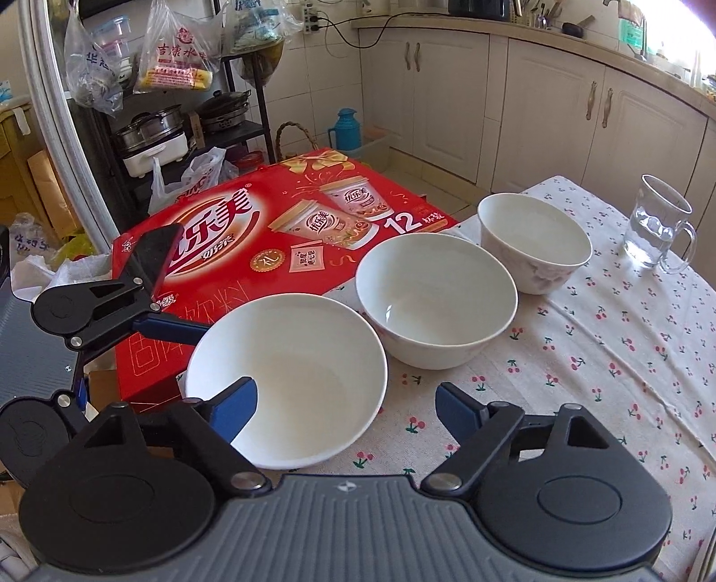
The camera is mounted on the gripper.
Operator: Estimate the distance from the camera to point 298,451. A rough figure will do.
Robot: approx. 6 inches
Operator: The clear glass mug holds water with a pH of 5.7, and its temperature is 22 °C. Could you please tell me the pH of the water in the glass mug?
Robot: 5.7
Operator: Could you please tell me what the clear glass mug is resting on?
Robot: The patterned tablecloth
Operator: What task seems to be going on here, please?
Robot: The gripper seems to be handling white bowls on the table.
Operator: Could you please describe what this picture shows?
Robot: A robotic gripper is near white bowls on a table with a cherry-patterned cloth, with a red box beside them and kitchen cabinets and shelves in the background.
Operator: I need to know: is the red drink carton seen at 269,237 over 6 inches from the camera? (yes/no)
Robot: yes
